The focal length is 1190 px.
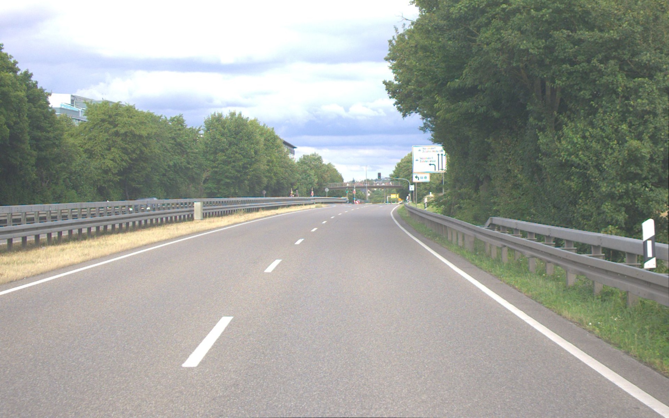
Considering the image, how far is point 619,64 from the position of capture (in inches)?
990

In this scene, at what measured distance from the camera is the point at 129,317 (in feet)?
46.1

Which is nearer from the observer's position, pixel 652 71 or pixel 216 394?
pixel 216 394

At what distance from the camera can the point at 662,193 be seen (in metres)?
23.5

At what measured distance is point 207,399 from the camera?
8.69 meters

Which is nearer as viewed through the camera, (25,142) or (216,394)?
(216,394)

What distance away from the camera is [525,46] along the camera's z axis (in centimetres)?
2745

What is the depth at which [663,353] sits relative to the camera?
11.3m

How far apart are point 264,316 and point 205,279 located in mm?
5789

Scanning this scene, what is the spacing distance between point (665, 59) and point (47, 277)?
13.1 metres

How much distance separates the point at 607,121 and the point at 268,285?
10203mm

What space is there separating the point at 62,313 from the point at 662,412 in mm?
8310

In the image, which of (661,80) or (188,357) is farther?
(661,80)

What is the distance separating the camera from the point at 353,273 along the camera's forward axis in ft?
70.5

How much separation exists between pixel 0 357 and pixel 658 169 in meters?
16.4

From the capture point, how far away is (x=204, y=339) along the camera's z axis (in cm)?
1198

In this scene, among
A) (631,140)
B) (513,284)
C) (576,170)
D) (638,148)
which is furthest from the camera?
(576,170)

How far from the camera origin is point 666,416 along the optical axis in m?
8.02

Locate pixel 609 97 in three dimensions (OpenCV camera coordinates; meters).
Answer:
(6.21, -2.38, 26.76)

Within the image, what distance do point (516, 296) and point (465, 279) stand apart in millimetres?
3205

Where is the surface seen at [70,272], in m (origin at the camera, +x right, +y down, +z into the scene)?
(-4.66, 1.20, 21.28)

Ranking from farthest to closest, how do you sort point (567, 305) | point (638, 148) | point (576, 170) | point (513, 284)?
point (576, 170)
point (638, 148)
point (513, 284)
point (567, 305)

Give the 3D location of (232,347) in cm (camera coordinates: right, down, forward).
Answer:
(-95, 136, 1144)
